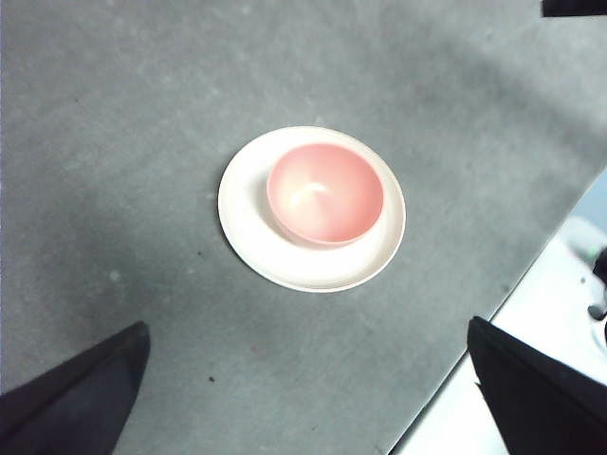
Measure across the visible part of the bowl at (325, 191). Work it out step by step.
Real size ≈ 12.0 cm
Opposite edges: (267, 180), (381, 208)
Apparent size = sqrt((381 - 267)^2 + (208 - 180)^2) = 117 px
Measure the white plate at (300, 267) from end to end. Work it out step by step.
Real size ≈ 20.3 cm
Opposite edges: (218, 209), (404, 209)
Apparent size = 404 - 218 = 186 px
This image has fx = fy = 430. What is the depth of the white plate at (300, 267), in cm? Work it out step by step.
Distance = focal length * real size / apparent size = 430 * 20.3 / 186 = 46.9 cm
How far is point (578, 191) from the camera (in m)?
0.557
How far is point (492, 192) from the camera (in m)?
0.534
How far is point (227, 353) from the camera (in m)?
0.396
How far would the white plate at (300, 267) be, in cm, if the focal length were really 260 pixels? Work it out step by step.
Distance = focal length * real size / apparent size = 260 * 20.3 / 186 = 28.4 cm
